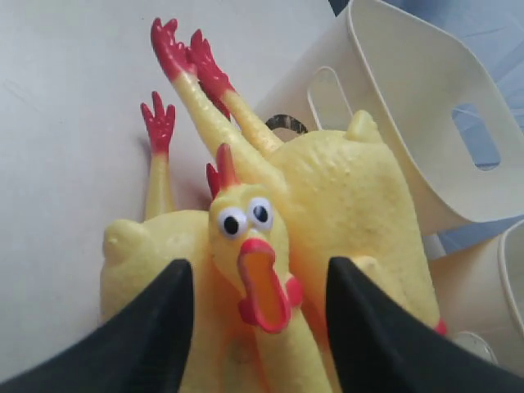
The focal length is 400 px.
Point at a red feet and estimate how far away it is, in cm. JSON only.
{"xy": [159, 124], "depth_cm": 28.2}
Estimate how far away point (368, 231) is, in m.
0.191
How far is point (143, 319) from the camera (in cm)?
8.3
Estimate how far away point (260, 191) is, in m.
0.158
